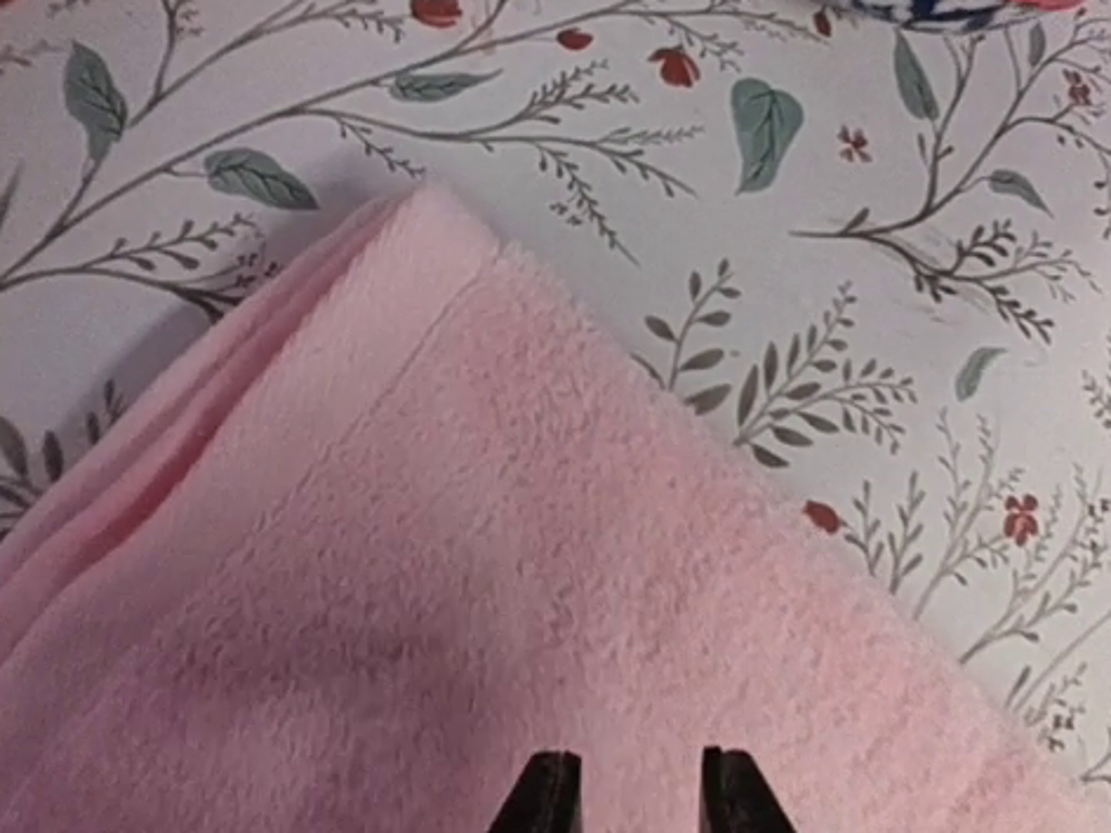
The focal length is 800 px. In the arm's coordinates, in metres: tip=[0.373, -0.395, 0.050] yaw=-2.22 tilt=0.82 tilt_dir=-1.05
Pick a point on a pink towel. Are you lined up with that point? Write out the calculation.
Pink towel: at (403, 542)
Spot straight below the gripper: (553, 737)
Error right in the image ≈ -0.028 m
Error up in the image ≈ 0.032 m
Image right, in the arm's axes = (cos(yaw), sin(yaw)) = (cos(-2.22), sin(-2.22)) = (-0.605, -0.797)
Image up, in the arm's axes = (-sin(yaw), cos(yaw)) = (0.797, -0.605)
Move = error right * image right + error up * image up = -0.028 * (-0.605, -0.797) + 0.032 * (0.797, -0.605) = (0.042, 0.003) m
New position = tip + move = (0.373, -0.395) + (0.042, 0.003) = (0.415, -0.392) m
Distance to move = sqrt(0.042^2 + 0.003^2) = 0.042 m
Lined up (within 0.02 m)? 0.042 >= 0.02, so no
